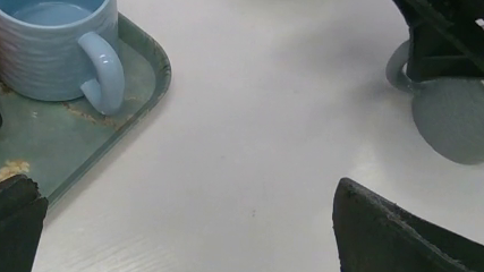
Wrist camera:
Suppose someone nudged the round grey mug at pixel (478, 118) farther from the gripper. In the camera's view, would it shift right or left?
right
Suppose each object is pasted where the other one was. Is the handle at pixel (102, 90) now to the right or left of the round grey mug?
right
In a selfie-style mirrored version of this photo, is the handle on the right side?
yes
